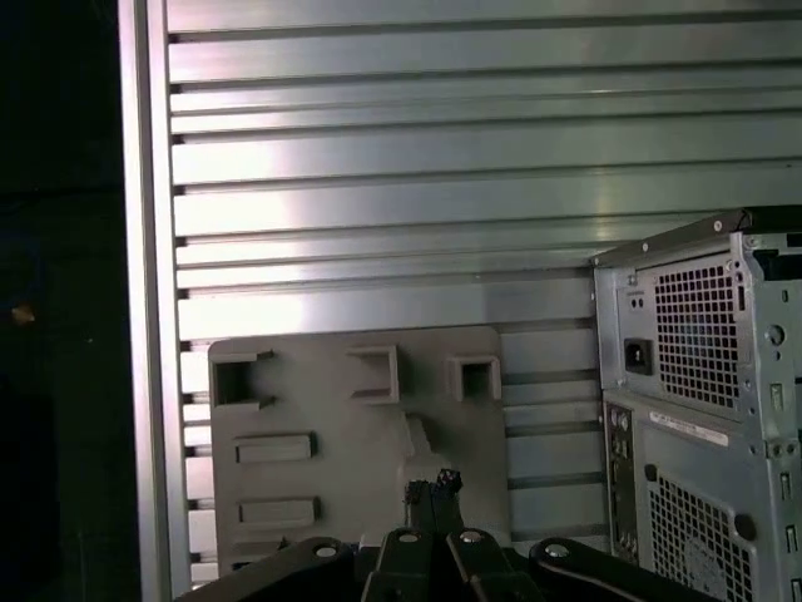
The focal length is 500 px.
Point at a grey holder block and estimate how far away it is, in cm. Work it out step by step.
Location: (474, 375)
Edges: (449, 379), (500, 377)
Apparent size = √((500 − 449)² + (379 − 377)²) = 51 px
Real size ≈ 3.5 cm
Distance = focal length × real size / apparent size = 500 × 3.5 / 51 = 34.3 cm
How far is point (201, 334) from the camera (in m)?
0.38
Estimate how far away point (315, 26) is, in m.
0.38
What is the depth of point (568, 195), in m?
0.38
